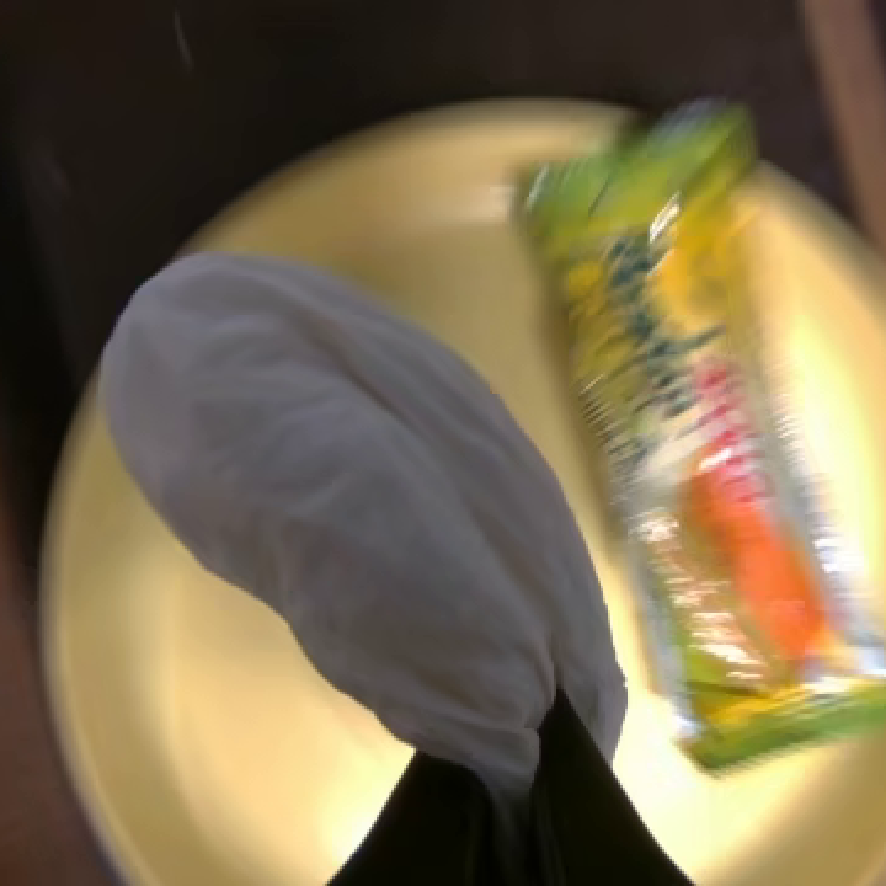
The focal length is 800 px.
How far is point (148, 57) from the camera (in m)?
0.165
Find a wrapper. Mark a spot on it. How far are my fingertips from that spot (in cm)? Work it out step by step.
Where the fingertips would meet: at (487, 727), depth ≈ 9.5 cm
Wrapper: at (781, 675), depth ≈ 16.9 cm
Forward = object depth - fingertip depth = 16.9 - 9.5 = 7.4 cm
Right of the fingertips ≈ 6.2 cm
Down from the fingertips ≈ 1.5 cm
Straight-line distance = √(forward² + right² + down²) = √(7.4² + 6.2² + 1.5²) = 9.8 cm
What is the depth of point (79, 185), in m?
0.162
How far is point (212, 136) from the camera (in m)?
0.166
